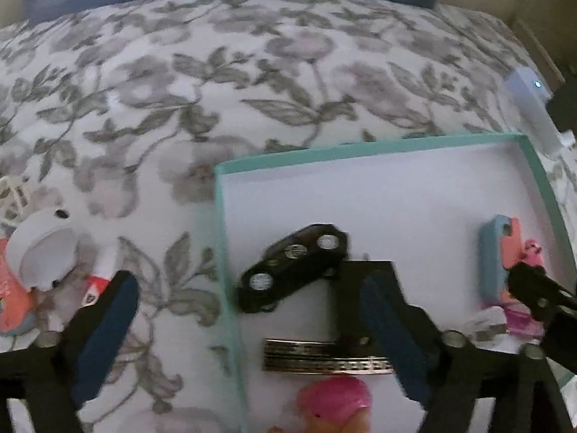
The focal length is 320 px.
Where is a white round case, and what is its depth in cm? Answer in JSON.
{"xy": [44, 248], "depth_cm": 17.4}
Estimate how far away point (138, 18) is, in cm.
32.1
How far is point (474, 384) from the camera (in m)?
0.047
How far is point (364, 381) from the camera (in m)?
0.162
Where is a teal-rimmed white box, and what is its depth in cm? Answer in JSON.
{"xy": [221, 227], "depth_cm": 18.3}
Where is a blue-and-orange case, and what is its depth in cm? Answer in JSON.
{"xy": [498, 253], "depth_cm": 17.4}
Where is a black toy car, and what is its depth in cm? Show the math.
Position in the image: (293, 266)
Endpoints: (237, 298), (347, 234)
Size in the image = √((347 - 237)² + (298 - 234)²) = 127 px
True size ≈ 7.2 cm
Depth = focal length · true size / size in the image = 320 · 7.2 / 127 = 18.1 cm
